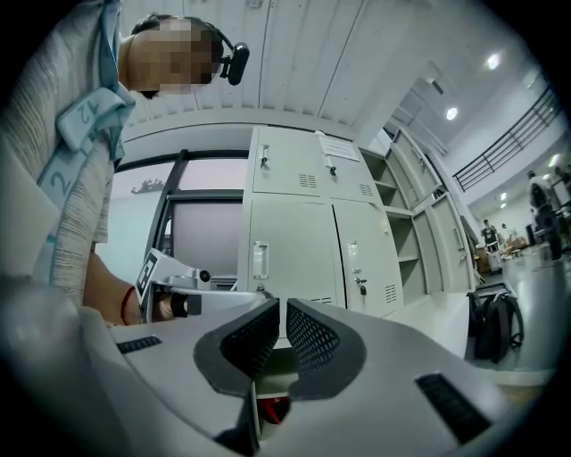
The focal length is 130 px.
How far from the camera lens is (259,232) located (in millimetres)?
396

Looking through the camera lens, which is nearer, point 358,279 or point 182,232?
point 358,279

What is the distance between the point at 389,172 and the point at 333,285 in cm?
86.5

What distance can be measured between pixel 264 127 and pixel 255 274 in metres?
0.71

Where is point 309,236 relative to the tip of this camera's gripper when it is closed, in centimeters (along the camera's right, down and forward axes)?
(8.8, -4.1, 31.1)

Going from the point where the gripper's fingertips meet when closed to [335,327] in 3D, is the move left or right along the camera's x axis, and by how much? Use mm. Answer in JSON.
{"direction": "right", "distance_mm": 35}

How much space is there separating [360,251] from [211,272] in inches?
43.97

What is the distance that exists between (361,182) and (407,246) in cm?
48.2

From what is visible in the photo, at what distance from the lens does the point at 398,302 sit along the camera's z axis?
0.38 m

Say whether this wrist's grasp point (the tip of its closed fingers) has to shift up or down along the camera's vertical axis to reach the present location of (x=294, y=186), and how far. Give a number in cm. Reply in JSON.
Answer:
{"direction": "up", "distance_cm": 21.9}

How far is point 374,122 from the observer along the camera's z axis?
110.9cm

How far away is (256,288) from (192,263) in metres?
1.04

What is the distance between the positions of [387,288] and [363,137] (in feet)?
5.85

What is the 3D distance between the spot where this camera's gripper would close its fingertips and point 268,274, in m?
0.26

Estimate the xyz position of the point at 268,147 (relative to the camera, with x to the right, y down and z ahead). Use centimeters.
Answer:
(-6.8, -37.5, 53.8)

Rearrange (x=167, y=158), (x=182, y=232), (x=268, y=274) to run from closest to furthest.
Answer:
(x=268, y=274) < (x=182, y=232) < (x=167, y=158)

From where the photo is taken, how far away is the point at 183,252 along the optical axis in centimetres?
106.5

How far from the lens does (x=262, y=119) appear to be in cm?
123.8

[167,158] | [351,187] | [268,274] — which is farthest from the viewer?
[167,158]

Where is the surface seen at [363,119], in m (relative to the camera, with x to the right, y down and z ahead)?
(0.957, -1.349, 1.182)

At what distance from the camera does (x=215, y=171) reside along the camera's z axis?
1.38 m

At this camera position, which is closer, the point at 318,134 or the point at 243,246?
the point at 243,246

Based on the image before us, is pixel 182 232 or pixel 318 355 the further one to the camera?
pixel 182 232

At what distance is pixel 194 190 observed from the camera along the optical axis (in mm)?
1151

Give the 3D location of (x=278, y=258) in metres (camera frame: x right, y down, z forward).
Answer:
(-0.013, 0.075, 0.378)

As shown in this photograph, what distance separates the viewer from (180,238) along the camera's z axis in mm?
1091

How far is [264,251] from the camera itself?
0.38m
